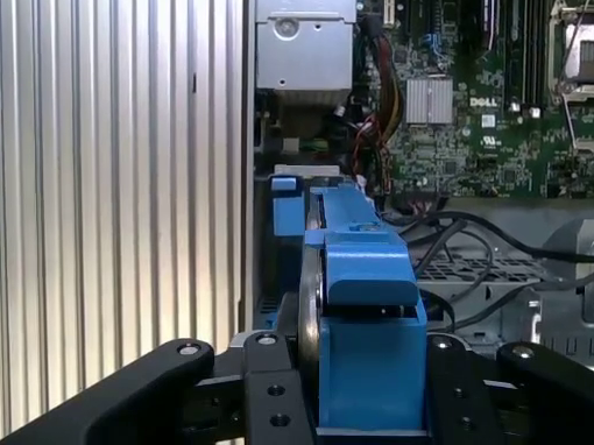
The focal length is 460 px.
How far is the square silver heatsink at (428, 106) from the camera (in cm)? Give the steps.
Real size ≈ 4.4 cm
Edges: (428, 77), (428, 124)
Size in pixels = 124 − 77 = 47 px
Distance from the camera = focal length × real size / size in pixels = 460 × 4.4 / 47 = 43.1 cm
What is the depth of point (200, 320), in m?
0.473
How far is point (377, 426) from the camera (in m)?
0.097
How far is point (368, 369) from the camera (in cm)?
9.8
